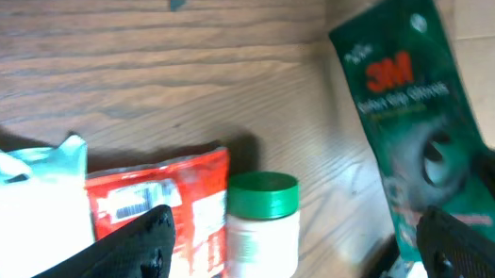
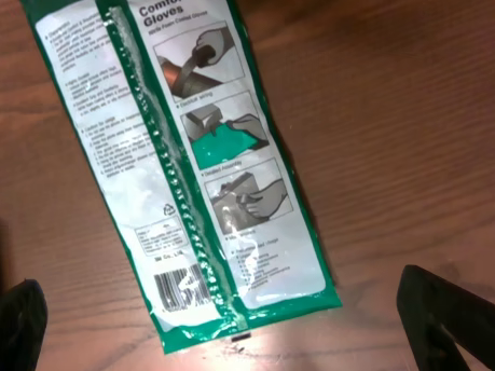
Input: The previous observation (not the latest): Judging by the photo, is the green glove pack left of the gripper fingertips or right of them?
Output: Right.
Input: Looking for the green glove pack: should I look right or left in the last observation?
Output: Left.
